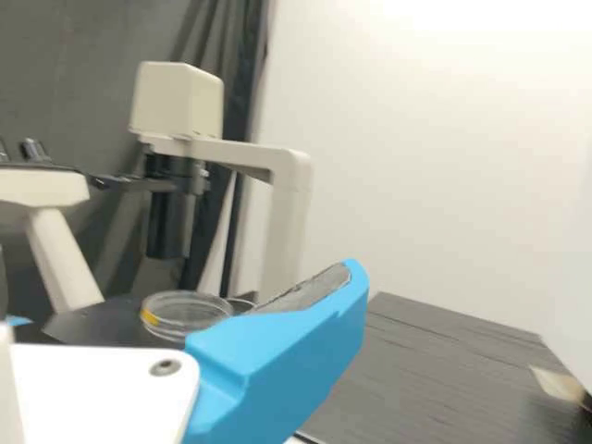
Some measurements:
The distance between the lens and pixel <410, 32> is 92.7cm.
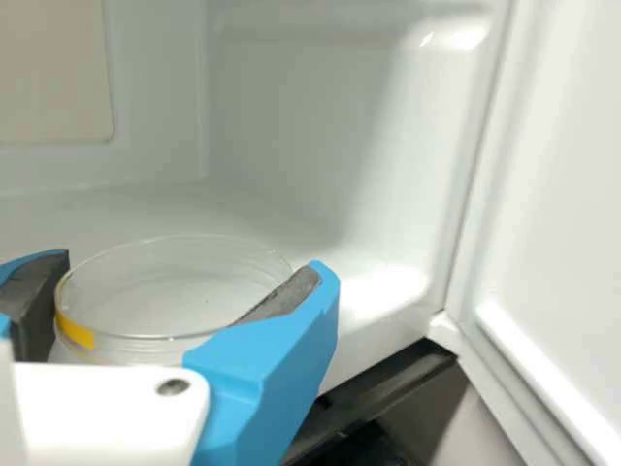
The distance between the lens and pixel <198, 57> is 37.3cm.
